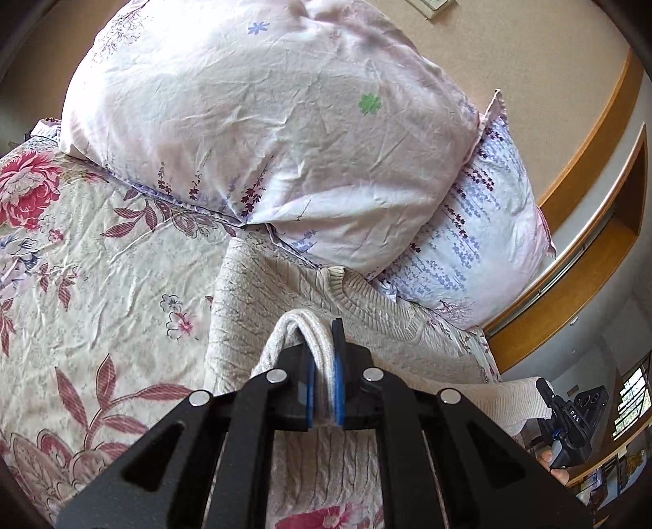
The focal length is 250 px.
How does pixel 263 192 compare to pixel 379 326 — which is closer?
pixel 263 192

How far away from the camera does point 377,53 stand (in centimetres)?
18.9

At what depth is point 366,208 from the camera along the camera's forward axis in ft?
0.897

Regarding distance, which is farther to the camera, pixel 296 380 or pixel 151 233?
pixel 151 233

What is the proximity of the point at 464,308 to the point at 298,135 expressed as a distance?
469mm

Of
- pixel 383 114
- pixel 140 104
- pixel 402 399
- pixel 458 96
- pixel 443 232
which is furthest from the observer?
pixel 443 232

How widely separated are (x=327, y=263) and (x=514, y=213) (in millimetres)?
385

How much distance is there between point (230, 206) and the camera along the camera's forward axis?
25.5 cm

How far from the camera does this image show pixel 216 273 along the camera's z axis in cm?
22.9

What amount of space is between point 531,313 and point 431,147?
1827mm

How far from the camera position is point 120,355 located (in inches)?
4.74

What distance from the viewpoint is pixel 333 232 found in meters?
0.292

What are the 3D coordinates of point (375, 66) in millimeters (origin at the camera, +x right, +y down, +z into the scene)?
(52, -205, 193)

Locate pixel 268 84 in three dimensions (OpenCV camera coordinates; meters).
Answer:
(-0.050, -0.161, 0.175)

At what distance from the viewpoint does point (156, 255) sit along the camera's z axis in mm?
192

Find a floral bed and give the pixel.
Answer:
(102, 285)

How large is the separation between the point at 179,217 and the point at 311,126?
0.550 feet

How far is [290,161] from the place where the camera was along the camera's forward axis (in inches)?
8.94
